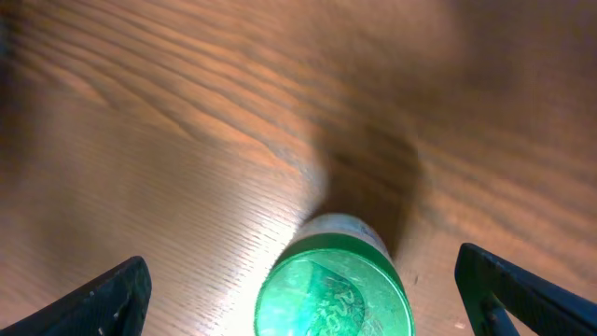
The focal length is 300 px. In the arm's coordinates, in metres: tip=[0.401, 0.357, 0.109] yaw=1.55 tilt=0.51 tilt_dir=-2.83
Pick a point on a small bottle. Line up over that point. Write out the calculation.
Small bottle: at (332, 293)
Spot straight below the gripper: (309, 253)
Gap right in the image ≈ 0.010 m
Gap up in the image ≈ -0.015 m
Image right, in the arm's axes = (cos(yaw), sin(yaw)) = (cos(1.55), sin(1.55)) = (0.021, 1.000)
Image up, in the arm's axes = (-sin(yaw), cos(yaw)) = (-1.000, 0.021)
Move = gap right · image right + gap up · image up = 0.010 · (0.021, 1.000) + (-0.015) · (-1.000, 0.021) = (0.015, 0.010) m
New position = tip + move = (0.401, 0.357) + (0.015, 0.010) = (0.416, 0.367) m
Length of the move = √(0.015² + 0.010²) = 0.018 m
Lined up already (within 0.02 m)? 0.018 < 0.02, so yes
